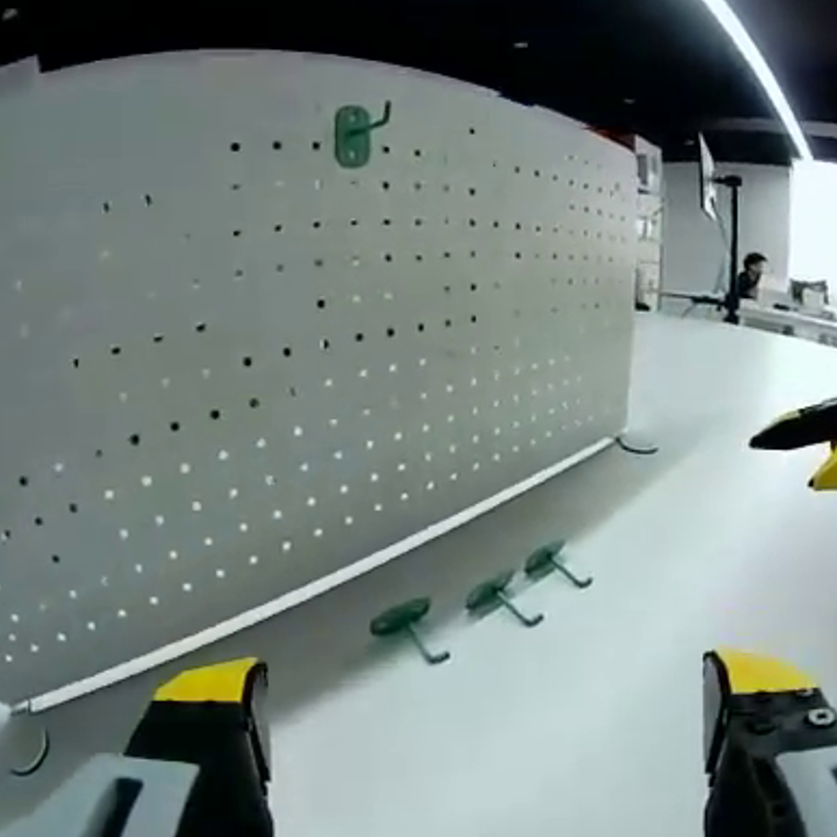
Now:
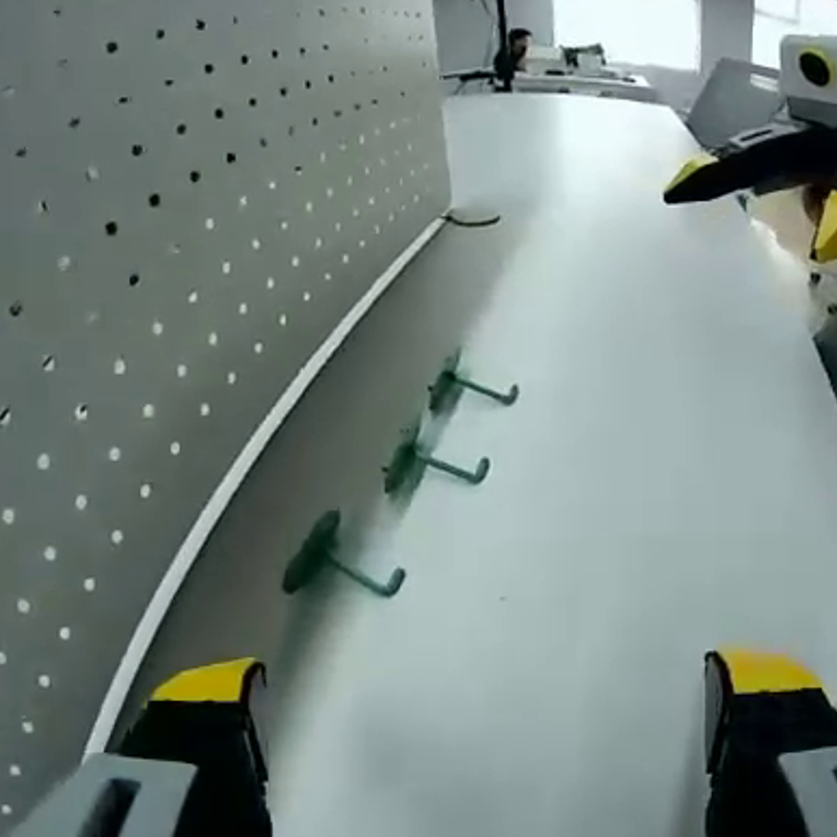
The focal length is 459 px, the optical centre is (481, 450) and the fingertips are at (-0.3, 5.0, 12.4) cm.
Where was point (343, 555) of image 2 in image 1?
[418, 630]
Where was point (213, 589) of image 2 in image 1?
[304, 621]
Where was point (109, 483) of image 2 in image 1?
[266, 527]
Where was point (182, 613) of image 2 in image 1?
[268, 626]
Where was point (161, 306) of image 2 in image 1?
[344, 440]
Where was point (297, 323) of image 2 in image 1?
[442, 491]
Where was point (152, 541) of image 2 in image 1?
[279, 574]
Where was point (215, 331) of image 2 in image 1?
[377, 473]
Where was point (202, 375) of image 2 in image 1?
[356, 497]
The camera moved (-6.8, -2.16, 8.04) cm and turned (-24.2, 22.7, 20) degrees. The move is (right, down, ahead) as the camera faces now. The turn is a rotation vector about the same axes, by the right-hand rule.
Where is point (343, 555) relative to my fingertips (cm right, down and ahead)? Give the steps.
Same point in image 1: (418, 630)
Lens distortion: too large to triangulate
Depth by eye ~ 20.1 cm
Right of the camera ~ -6.4 cm
Down from the camera ~ 4.8 cm
From the fingertips = (right, down, depth) - fingertips = (-6.4, 4.8, 20.1) - (-0.3, 5.0, 12.4) = (-6.1, -0.2, 7.7) cm
Between the fingers? no
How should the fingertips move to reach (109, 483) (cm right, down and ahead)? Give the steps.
Same point in image 1: (266, 527)
Lens distortion: too large to triangulate
Depth by eye ~ 14.5 cm
Right of the camera ~ -15.6 cm
Down from the camera ~ 1.4 cm
From the fingertips = (right, down, depth) - fingertips = (-15.6, 1.4, 14.5) - (-0.3, 5.0, 12.4) = (-15.3, -3.6, 2.1) cm
Between the fingers? no
